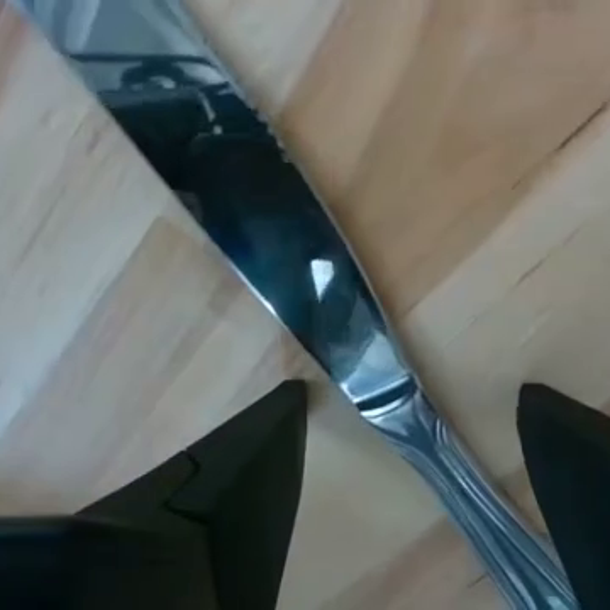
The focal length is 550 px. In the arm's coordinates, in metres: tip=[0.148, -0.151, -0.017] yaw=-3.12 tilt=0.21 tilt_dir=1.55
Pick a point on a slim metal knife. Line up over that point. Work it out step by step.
Slim metal knife: at (131, 43)
Spot straight below the gripper: (414, 405)
Gap right in the picture ≈ -0.037 m
Gap up in the picture ≈ 0.068 m
Picture right, in the arm's axes = (cos(yaw), sin(yaw)) = (cos(-3.12), sin(-3.12)) = (-1.000, -0.022)
Picture up, in the arm's axes = (-sin(yaw), cos(yaw)) = (0.022, -1.000)
Move = gap right * picture right + gap up * picture up = -0.037 * (-1.000, -0.022) + 0.068 * (0.022, -1.000) = (0.038, -0.067) m
Goal = tip + move = (0.148, -0.151) + (0.038, -0.067) = (0.186, -0.218) m
Length of the move = sqrt(0.038^2 + (-0.067)^2) = 0.077 m
Lined up to begin with (within 0.02 m)? 0.077 >= 0.02, so no
